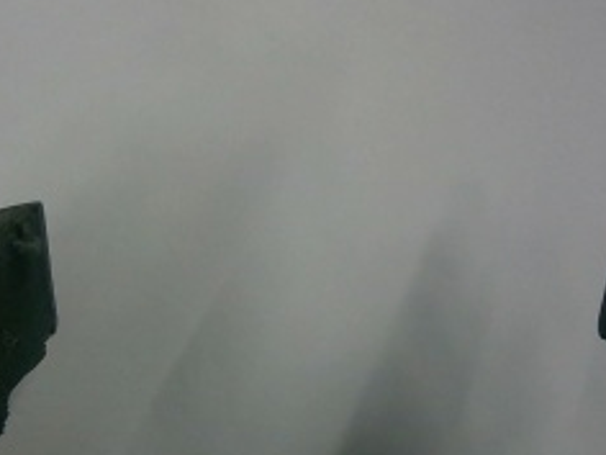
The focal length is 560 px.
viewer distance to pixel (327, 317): 14.1 cm.
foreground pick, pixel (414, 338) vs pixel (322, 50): Pixel (414, 338).
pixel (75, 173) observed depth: 15.0 cm.
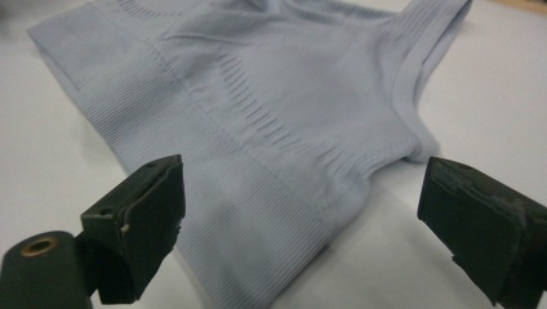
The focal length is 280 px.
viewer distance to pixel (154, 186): 7.4 cm.
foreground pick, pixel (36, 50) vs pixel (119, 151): Pixel (119, 151).
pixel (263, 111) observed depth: 17.8 cm.
